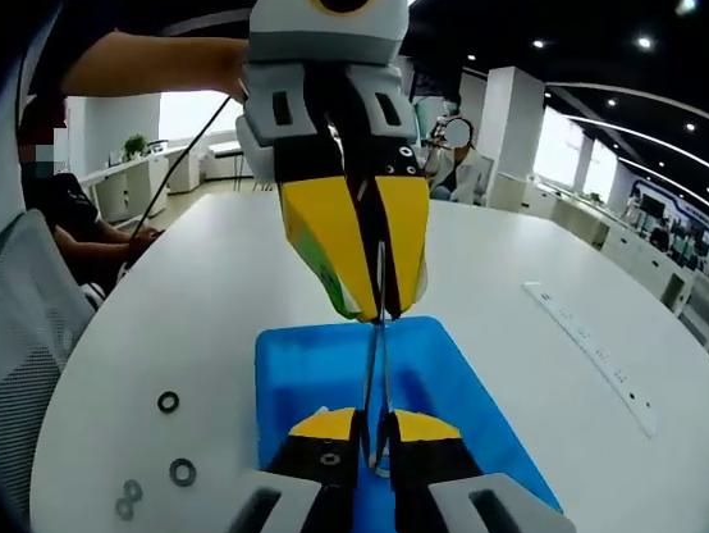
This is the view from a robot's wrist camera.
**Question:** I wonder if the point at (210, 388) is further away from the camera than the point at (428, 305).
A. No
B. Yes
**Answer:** A

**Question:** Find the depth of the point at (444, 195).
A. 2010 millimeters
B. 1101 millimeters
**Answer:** A

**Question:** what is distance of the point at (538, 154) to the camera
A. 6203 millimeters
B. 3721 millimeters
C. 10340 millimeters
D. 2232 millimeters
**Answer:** B

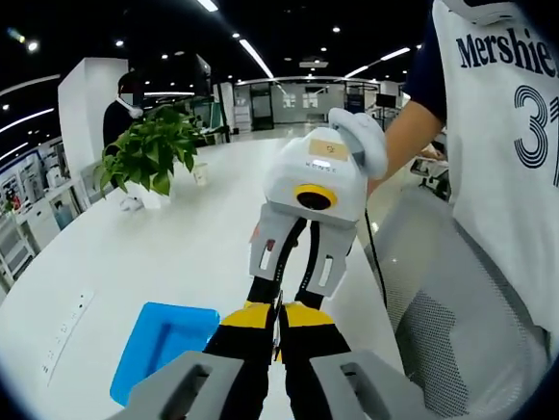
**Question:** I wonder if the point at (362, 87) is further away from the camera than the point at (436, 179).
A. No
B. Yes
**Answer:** B

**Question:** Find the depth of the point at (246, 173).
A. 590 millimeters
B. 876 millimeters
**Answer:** B

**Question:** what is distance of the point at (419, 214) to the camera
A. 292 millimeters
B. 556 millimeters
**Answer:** A

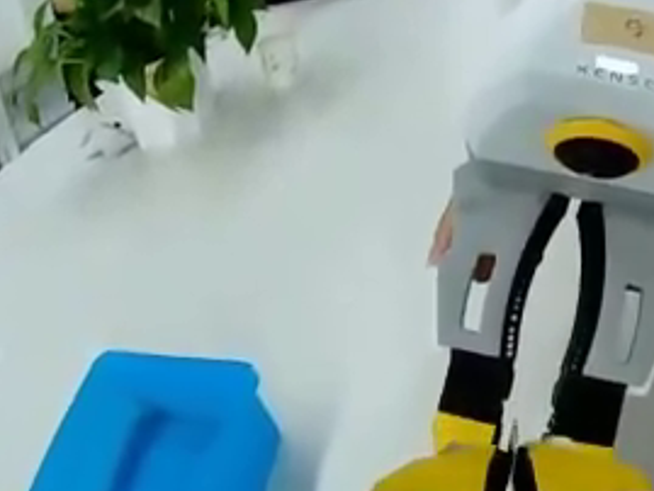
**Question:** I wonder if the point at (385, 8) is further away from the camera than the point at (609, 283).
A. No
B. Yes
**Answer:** B

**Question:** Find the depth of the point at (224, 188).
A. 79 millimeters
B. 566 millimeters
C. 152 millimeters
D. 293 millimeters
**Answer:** B

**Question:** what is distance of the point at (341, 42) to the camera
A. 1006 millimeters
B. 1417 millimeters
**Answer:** A

